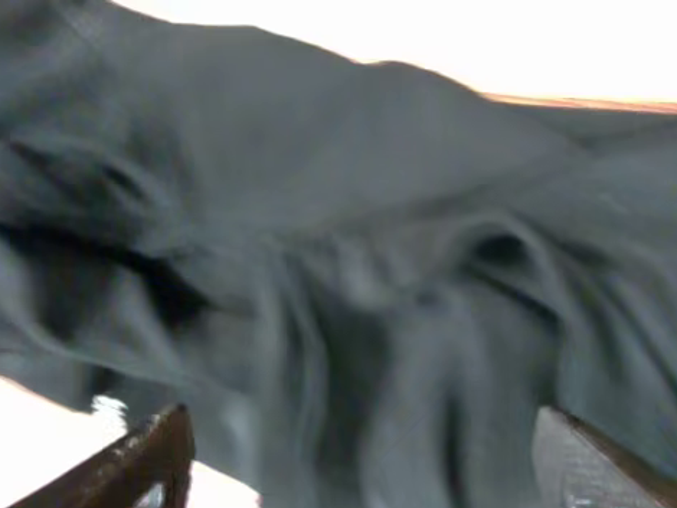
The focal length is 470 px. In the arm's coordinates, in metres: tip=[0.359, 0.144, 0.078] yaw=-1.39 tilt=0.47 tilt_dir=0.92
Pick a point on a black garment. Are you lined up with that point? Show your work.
Black garment: at (252, 229)
Going straight down, the gripper lands at: (451, 329)
Error right in the picture ≈ -0.090 m
Error up in the picture ≈ 0.038 m
Picture right, in the arm's axes = (cos(yaw), sin(yaw)) = (cos(-1.39), sin(-1.39)) = (0.180, -0.984)
Picture up, in the arm's axes = (-sin(yaw), cos(yaw)) = (0.984, 0.180)
Move = error right * picture right + error up * picture up = -0.090 * (0.180, -0.984) + 0.038 * (0.984, 0.180) = (0.021, 0.095) m
Target = tip + move = (0.359, 0.144) + (0.021, 0.095) = (0.380, 0.239) m
Length of the move = sqrt(0.021^2 + 0.095^2) = 0.097 m
Lined up (within 0.02 m)? 0.097 >= 0.02, so no
